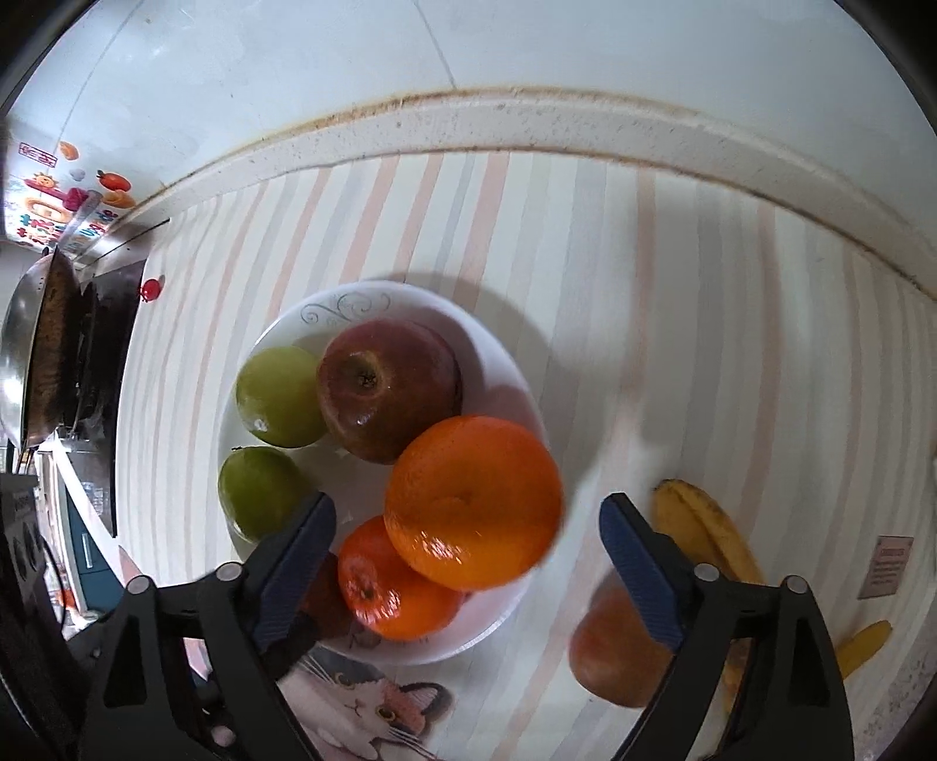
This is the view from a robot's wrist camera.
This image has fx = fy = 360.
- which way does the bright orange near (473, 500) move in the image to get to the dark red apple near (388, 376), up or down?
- Up
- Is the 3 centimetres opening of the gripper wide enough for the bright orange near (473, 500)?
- No
